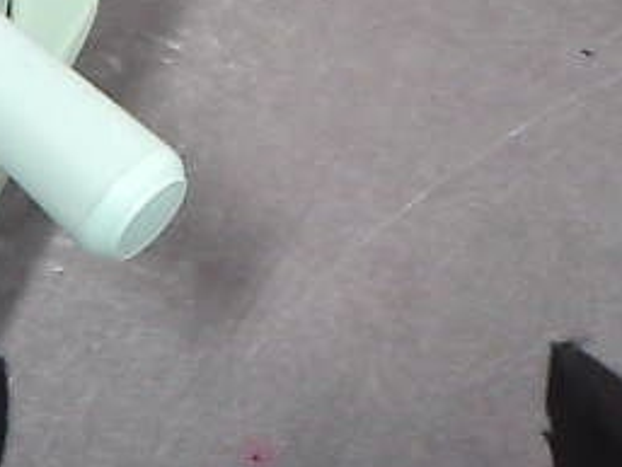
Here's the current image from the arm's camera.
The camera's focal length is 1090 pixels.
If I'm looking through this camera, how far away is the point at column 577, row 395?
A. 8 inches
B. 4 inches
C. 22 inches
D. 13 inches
B
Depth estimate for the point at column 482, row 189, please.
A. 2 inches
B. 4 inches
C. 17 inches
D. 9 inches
C
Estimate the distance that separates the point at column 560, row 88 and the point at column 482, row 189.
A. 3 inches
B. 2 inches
A
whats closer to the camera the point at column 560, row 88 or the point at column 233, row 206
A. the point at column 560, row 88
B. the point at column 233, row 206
B
